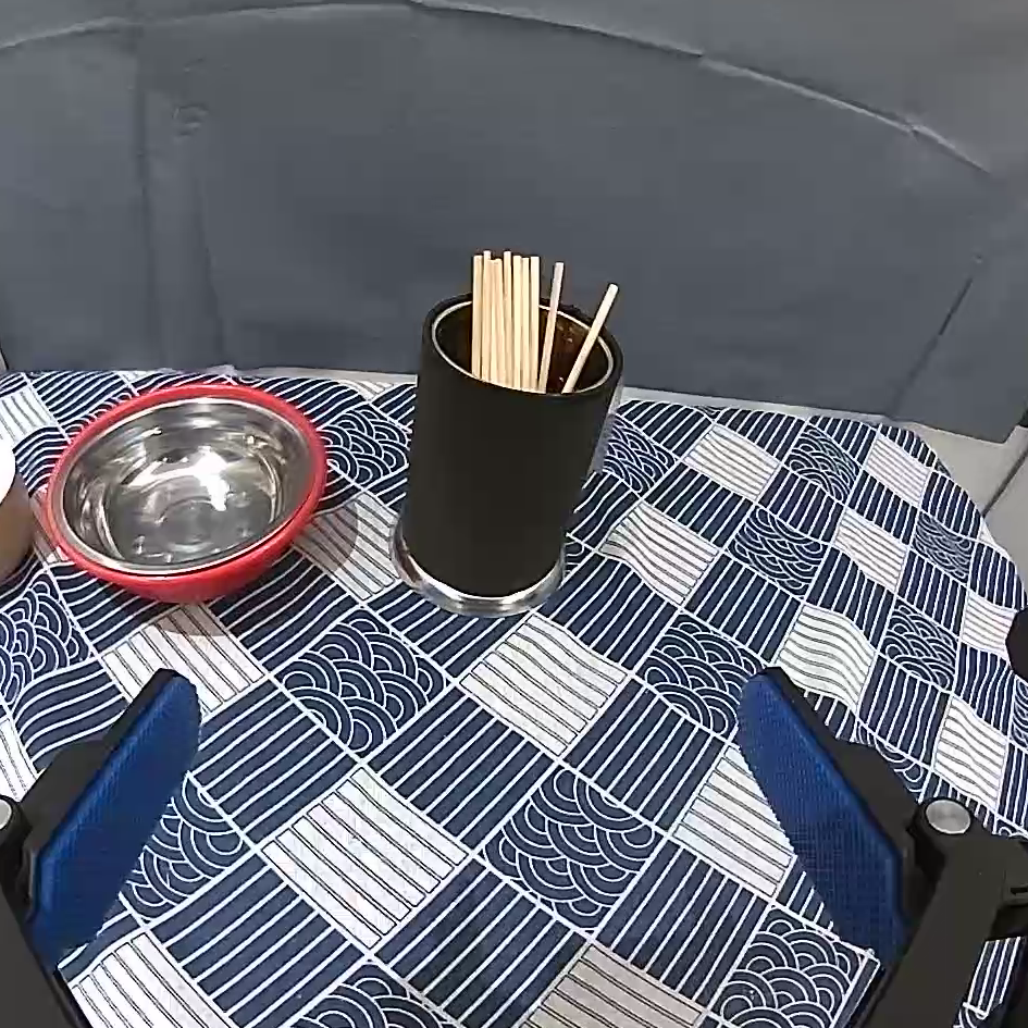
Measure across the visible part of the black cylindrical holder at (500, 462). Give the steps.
Real size ~ 9.9 cm
Edge pixels: (410, 444), (588, 470)
Size in pixels = sqrt((588 - 410)**2 + (470 - 444)**2) = 180 px
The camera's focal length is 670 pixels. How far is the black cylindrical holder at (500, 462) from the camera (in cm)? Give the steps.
Depth = focal length * real size / size in pixels = 670 * 9.9 / 180 = 36.9 cm
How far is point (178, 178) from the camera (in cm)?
43.5
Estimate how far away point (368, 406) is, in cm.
54.9
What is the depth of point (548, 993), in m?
0.248
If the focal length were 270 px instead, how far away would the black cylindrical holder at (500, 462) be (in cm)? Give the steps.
Depth = focal length * real size / size in pixels = 270 * 9.9 / 180 = 14.8 cm
